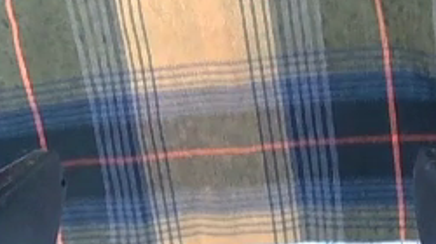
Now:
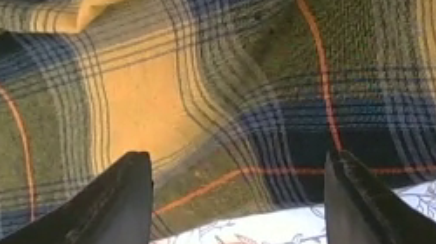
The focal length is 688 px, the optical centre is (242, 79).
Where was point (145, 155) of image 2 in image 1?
on the gripper
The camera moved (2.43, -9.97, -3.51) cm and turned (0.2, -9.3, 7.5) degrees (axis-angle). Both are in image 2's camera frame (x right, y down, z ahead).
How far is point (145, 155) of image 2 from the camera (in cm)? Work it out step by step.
In image 1: it moves with the camera, so can't triangulate
Depth ~ 14.1 cm
